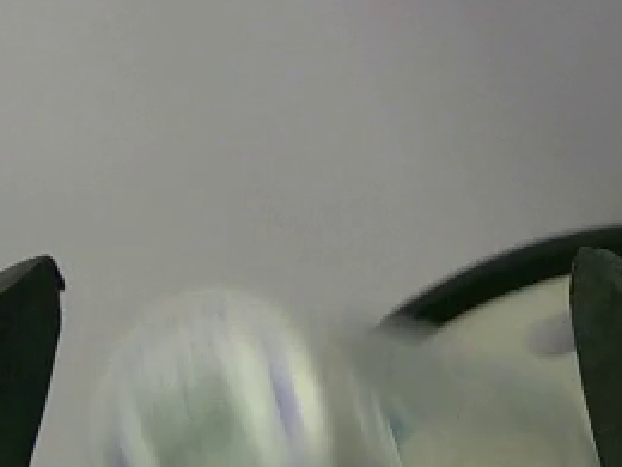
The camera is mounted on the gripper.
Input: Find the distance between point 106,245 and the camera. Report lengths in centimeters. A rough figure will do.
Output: Point 106,245 appears at a camera distance of 45 centimeters.
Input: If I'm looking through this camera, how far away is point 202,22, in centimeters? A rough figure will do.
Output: The camera sees point 202,22 at a depth of 46 centimeters.
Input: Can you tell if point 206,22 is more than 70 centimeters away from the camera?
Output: No.
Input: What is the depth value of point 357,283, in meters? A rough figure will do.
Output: From the viewpoint of this photo, point 357,283 is 0.52 meters away.
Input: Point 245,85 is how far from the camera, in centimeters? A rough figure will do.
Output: Point 245,85 has a depth from the camera of 47 centimeters.
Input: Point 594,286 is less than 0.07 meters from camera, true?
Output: No.
